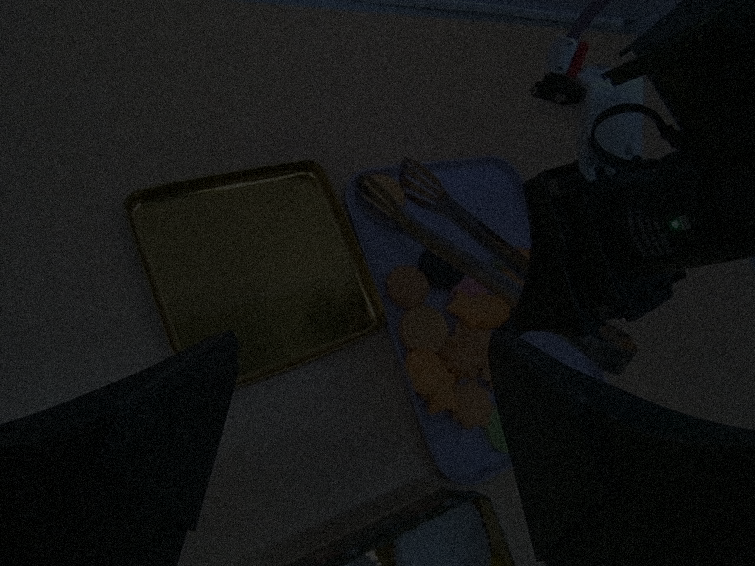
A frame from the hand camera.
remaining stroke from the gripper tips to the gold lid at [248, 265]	7 in.
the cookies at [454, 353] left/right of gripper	Right.
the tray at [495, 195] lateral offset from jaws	Right by 5 in.
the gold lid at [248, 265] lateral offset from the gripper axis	Left by 4 in.
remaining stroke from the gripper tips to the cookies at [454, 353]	5 in.
